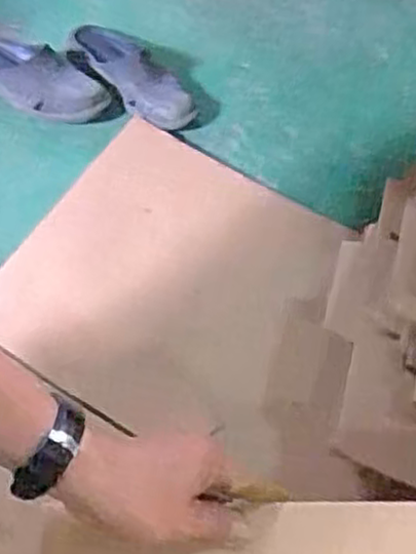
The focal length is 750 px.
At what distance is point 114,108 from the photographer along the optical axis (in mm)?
1074

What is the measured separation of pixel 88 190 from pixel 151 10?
446 millimetres

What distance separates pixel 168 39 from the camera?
1.267m

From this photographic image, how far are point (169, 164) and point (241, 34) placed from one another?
348 mm

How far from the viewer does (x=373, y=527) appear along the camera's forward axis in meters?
0.549

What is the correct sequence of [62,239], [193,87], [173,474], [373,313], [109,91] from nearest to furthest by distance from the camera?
[173,474], [373,313], [62,239], [109,91], [193,87]

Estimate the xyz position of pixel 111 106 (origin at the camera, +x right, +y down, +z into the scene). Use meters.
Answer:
(-0.140, -0.250, 1.067)

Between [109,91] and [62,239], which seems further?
[109,91]

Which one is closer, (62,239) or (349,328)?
(349,328)

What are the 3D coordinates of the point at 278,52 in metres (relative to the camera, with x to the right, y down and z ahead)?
(0.123, -0.384, 1.263)

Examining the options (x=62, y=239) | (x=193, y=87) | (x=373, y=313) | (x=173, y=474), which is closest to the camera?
(x=173, y=474)

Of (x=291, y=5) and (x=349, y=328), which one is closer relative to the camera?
(x=349, y=328)

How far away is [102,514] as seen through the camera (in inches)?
18.31

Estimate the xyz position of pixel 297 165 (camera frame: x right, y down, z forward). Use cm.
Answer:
(13.3, -16.8, 113.2)

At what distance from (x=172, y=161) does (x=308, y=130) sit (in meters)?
0.239

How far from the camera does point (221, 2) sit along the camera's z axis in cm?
128.5

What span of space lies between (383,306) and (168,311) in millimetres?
251

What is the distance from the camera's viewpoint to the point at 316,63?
126.9 cm

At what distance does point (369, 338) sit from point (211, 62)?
60.8 cm

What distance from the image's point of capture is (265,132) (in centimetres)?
116.8

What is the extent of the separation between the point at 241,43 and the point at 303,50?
0.346 ft

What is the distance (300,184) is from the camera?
3.650 ft

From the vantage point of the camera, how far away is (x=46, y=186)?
1011 mm
